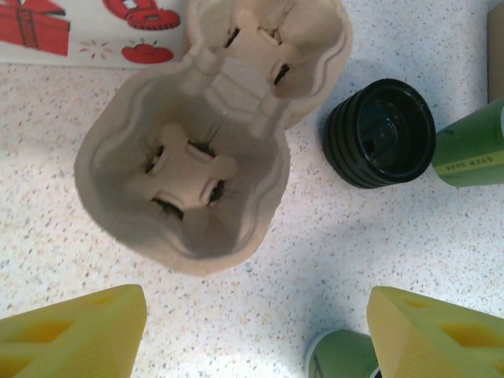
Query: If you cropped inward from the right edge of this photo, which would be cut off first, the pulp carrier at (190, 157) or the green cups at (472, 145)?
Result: the green cups
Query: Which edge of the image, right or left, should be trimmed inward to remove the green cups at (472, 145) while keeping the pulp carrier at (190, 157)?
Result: right
